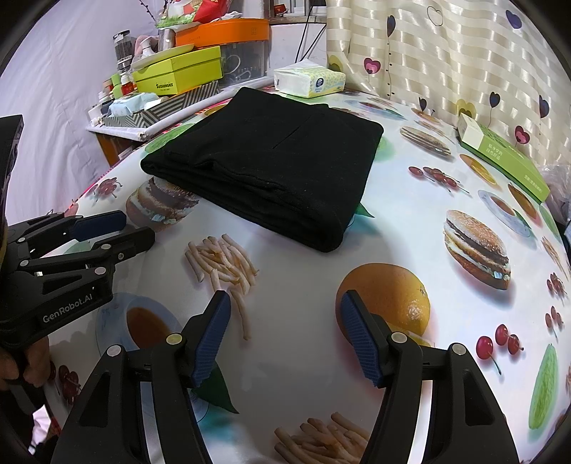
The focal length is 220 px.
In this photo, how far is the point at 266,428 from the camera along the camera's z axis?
0.261 feet

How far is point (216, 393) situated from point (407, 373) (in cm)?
9.2

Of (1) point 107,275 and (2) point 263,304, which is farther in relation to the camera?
(2) point 263,304

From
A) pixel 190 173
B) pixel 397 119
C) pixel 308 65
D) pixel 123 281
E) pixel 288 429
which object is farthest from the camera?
pixel 308 65

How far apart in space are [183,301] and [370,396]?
0.401ft

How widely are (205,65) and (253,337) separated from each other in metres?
0.574

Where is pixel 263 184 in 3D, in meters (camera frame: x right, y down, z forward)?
(-0.013, -0.036, 0.138)

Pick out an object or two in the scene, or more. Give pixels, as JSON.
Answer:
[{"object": "green box", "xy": [503, 157]}]

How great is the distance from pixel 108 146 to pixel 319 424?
3.809ft

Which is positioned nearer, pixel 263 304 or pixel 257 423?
pixel 257 423

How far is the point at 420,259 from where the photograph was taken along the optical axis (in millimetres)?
138

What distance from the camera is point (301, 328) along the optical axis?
4.49 inches

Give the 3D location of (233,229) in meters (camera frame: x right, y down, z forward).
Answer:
(-0.037, -0.008, 0.159)

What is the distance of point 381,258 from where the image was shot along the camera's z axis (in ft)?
0.459

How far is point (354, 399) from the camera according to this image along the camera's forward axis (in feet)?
0.286

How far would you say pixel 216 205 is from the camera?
6.88 inches

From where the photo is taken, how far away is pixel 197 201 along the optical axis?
0.179m

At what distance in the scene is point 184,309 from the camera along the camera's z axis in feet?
0.395
